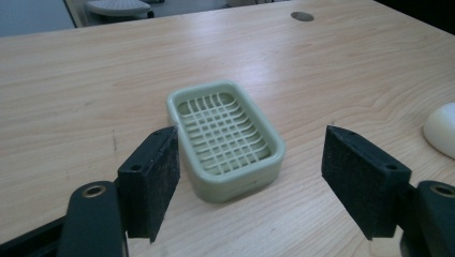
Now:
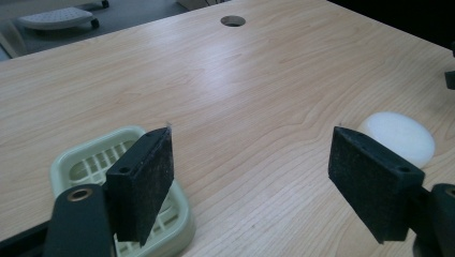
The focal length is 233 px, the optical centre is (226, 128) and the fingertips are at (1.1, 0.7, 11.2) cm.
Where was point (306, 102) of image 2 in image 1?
[375, 90]
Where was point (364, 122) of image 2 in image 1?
[432, 115]
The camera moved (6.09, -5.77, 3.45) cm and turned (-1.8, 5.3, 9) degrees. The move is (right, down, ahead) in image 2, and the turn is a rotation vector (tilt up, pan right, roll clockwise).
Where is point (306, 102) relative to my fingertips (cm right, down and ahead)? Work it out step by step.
Match in image 1: (375, 90)
Lens distortion: small
With the camera's turn undone = (375, 90) rotated by (1.8, -5.3, -9) degrees = (339, 64)
Disparity in y = 64 − 102 = -38 px
Pixels from centre = 64 − 128 = -64 px
Depth = (focal length × move down − pixels from centre × move ahead) / disparity = (233 × (-5.77) − (-64) × 3.45) / (-38) = (-1344.41 − (-220.8)) / (-38) = -1123.61 / (-38) = 29.6 cm
Right of the camera = (x − centre x) × depth / focal length = (306 − 226) × 29.6 / 233 = 10.2 cm
Down from the camera = (y − centre y) × depth / focal length = (102 − 128) × 29.6 / 233 = -3.3 cm
From the fingertips = (right, down, depth) − fingertips = (10.2, -3.3, 29.6) − (1.1, 0.7, 11.2) = (9.1, -4.0, 18.4) cm
Between the fingers? no
